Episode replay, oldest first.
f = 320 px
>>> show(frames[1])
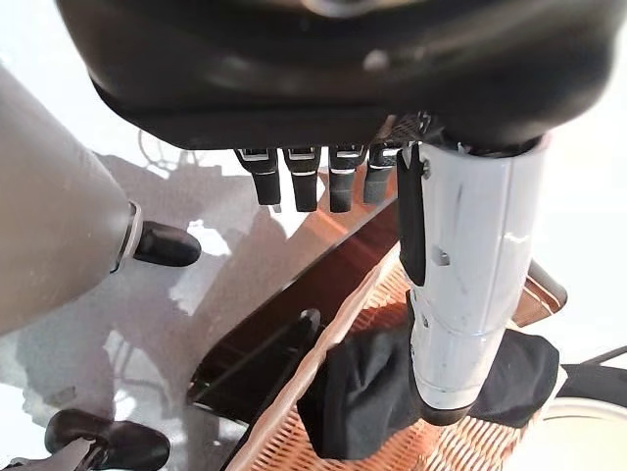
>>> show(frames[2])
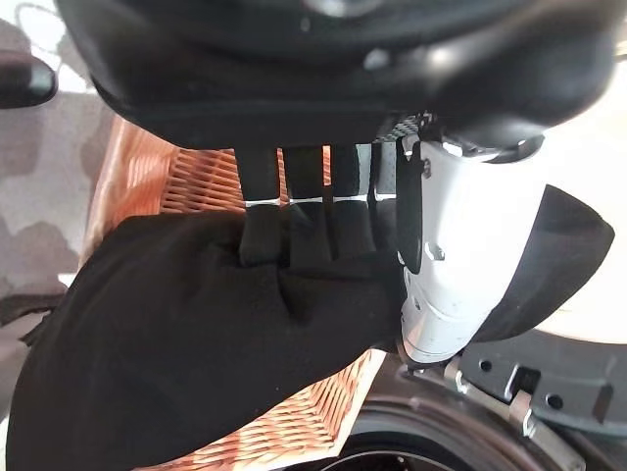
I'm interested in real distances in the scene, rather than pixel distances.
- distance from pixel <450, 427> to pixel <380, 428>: 2.3 inches.
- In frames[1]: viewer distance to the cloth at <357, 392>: 7.7 inches.
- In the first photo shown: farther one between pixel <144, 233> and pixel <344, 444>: Pixel <144, 233>.
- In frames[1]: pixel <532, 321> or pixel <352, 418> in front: Pixel <352, 418>.
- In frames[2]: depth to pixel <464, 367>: 10.4 inches.
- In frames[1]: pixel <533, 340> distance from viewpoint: 10.0 inches.
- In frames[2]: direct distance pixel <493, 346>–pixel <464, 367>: 1.2 inches.
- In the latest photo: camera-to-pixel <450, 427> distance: 10.1 inches.
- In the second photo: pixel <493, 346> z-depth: 9.8 inches.
